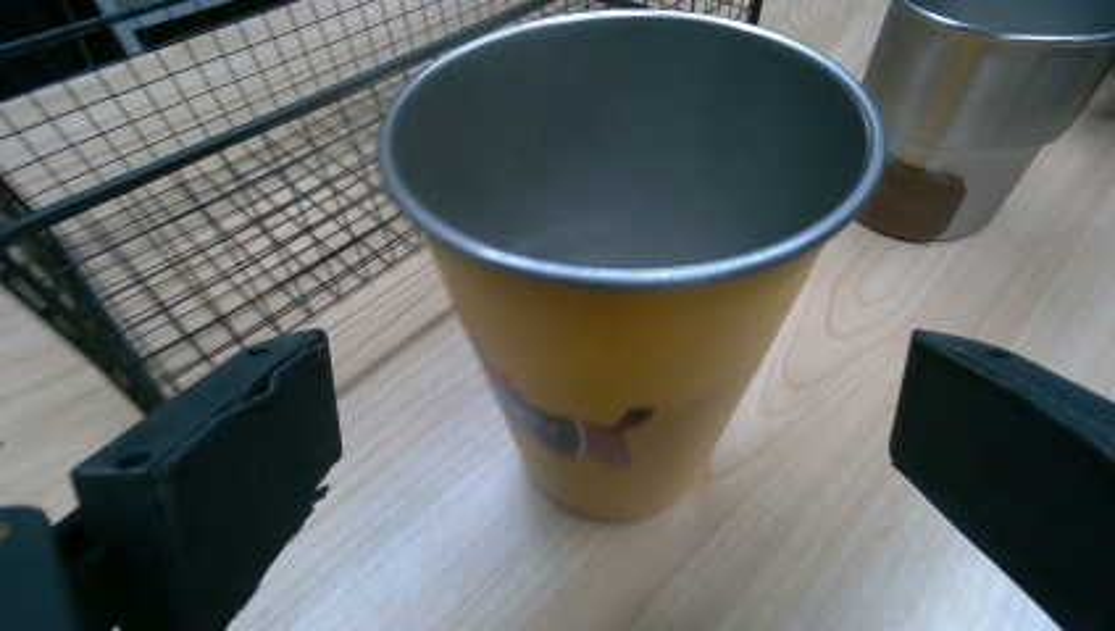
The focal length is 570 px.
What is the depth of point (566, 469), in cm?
13.8
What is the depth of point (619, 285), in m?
0.074
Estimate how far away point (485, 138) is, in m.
0.129
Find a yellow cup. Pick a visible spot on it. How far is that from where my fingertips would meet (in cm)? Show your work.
Where the fingertips would meet: pixel (606, 353), depth ~ 11.4 cm
Yellow cup: pixel (632, 151), depth ~ 14.7 cm
Ahead = object depth - fingertip depth = 14.7 - 11.4 = 3.3 cm
Right of the fingertips ~ 1.0 cm
Down from the fingertips ~ -5.0 cm
Distance = sqrt(ahead**2 + right**2 + down**2) = sqrt(3.3**2 + 1.0**2 + (-5.0)**2) = 6.1 cm
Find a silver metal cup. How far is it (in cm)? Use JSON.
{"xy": [990, 67], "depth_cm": 18.4}
